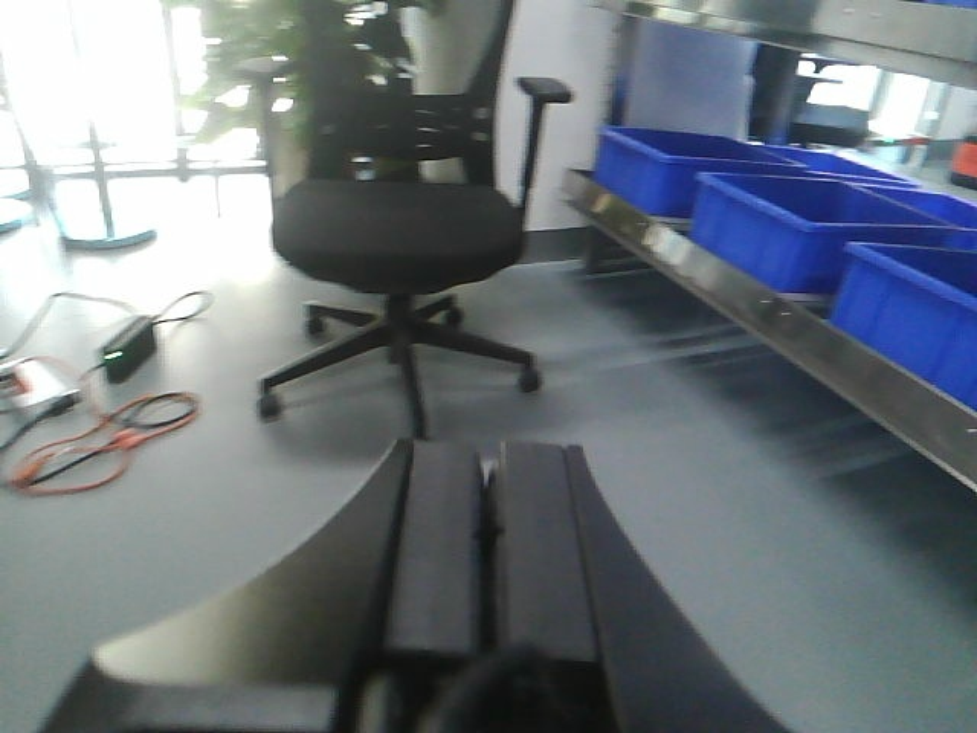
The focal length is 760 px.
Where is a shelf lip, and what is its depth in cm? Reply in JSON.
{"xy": [907, 405], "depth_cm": 122.2}
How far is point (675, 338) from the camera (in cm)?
205.3
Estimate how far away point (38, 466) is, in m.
1.41
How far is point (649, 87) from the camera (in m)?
2.29
